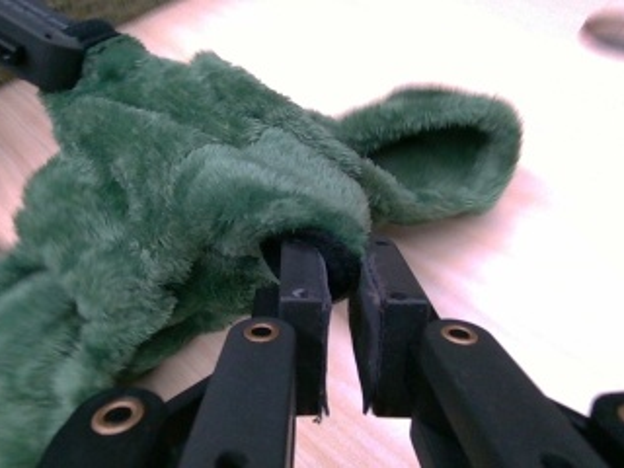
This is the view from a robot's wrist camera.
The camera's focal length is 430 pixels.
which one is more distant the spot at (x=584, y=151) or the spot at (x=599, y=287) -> the spot at (x=584, y=151)
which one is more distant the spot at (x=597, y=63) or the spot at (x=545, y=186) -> the spot at (x=597, y=63)
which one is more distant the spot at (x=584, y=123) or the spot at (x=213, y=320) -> the spot at (x=584, y=123)
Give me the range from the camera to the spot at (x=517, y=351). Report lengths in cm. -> 16.5 cm
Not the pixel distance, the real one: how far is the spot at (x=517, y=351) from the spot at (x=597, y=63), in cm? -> 19.5 cm
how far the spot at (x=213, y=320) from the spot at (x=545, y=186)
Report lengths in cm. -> 16.7 cm
